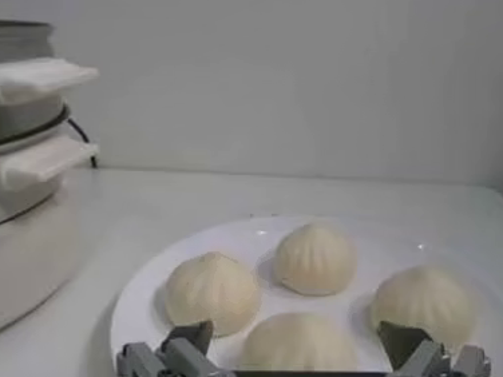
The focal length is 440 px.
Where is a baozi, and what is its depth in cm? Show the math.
Position in the image: (315, 258)
Endpoints: (272, 259), (356, 259)
Apparent size = 356 − 272 = 84 px
Physical size ≈ 7.7 cm
Depth = focal length × physical size / apparent size = 440 × 7.7 / 84 = 40.3 cm
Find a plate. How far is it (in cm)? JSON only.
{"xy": [142, 289], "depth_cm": 36.0}
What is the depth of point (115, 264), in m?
0.442
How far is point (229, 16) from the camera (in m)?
0.588
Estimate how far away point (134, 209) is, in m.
0.561
